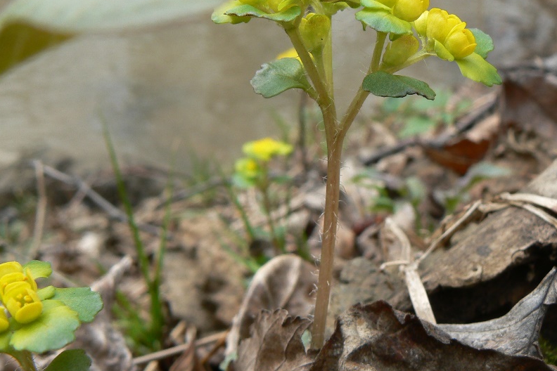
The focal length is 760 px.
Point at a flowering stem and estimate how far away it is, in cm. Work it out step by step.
Location: (333, 194)
Opposite edges: (312, 347), (380, 32)
Size in the image = √((380 − 312)² + (347 − 32)²) = 322 px
Physical size ≈ 7.4 cm
Distance = focal length × physical size ÷ size in the image = 760 × 7.4 ÷ 322 = 17.5 cm
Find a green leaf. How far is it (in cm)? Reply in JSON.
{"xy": [55, 29], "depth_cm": 11.6}
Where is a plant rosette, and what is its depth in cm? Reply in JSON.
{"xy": [11, 315], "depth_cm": 15.6}
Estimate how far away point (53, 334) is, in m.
0.15
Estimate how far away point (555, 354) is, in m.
0.19
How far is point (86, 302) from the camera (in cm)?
16.1
